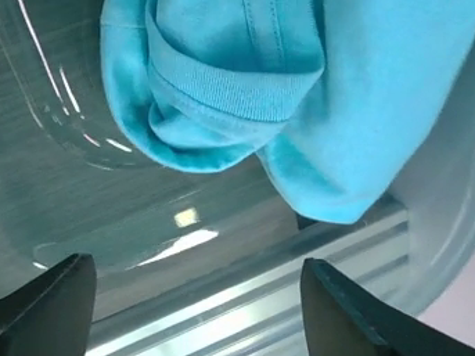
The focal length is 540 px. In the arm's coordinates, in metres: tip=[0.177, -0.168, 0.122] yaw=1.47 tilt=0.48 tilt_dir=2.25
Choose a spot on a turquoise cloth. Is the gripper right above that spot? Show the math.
Turquoise cloth: pixel (295, 9)
Going straight down, the gripper lands at: (111, 118)
Gap right in the picture ≈ 0.051 m
Gap up in the picture ≈ 0.055 m
Picture right, in the arm's axes = (cos(yaw), sin(yaw)) = (cos(1.47), sin(1.47)) = (0.101, 0.995)
Picture up, in the arm's axes = (-sin(yaw), cos(yaw)) = (-0.995, 0.101)
Move = gap right · picture right + gap up · picture up = 0.051 · (0.101, 0.995) + 0.055 · (-0.995, 0.101) = (-0.050, 0.056) m
New position = tip + move = (0.177, -0.168) + (-0.050, 0.056) = (0.127, -0.112) m
Length of the move = √((-0.050)² + 0.056²) = 0.075 m
Lined up (within 0.02 m)? 0.075 ≥ 0.02, so no
